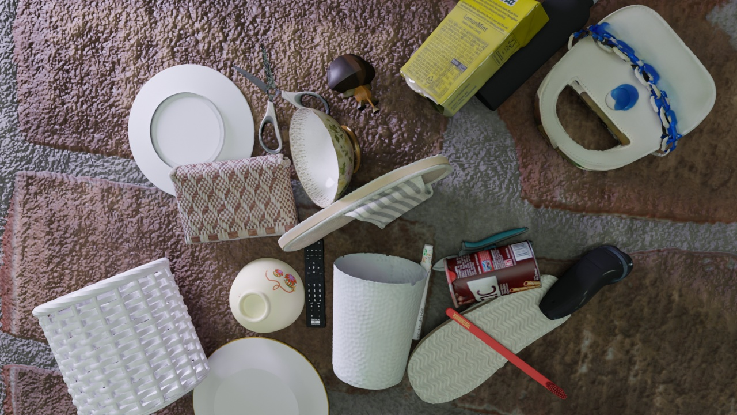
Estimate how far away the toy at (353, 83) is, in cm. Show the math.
Opposite edges: (358, 56), (358, 111)
Actual span across the line of sight ≈ 7.9 cm
Span in pixels = 111 - 56 = 55 px
Focal length ≈ 530 px
Depth = focal length · actual span / span in pixels = 530 · 7.9 / 55 = 76.1 cm
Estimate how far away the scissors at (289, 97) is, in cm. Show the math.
Opposite edges: (260, 44), (275, 154)
Actual span across the line of sight ≈ 16.6 cm
Span in pixels = √((275 - 260)² + (154 - 44)²) = 111 px
Depth = focal length · actual span / span in pixels = 530 · 16.6 / 111 = 79.3 cm
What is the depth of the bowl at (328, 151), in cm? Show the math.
Opposite edges: (324, 112), (324, 208)
Actual span across the line of sight ≈ 13.6 cm
Span in pixels = 208 - 112 = 96 px
Depth = focal length · actual span / span in pixels = 530 · 13.6 / 96 = 75.1 cm
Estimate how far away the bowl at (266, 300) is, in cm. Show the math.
Opposite edges: (229, 295), (304, 295)
Actual span across the line of sight ≈ 11.6 cm
Span in pixels = 304 - 229 = 75 px
Depth = focal length · actual span / span in pixels = 530 · 11.6 / 75 = 82.0 cm
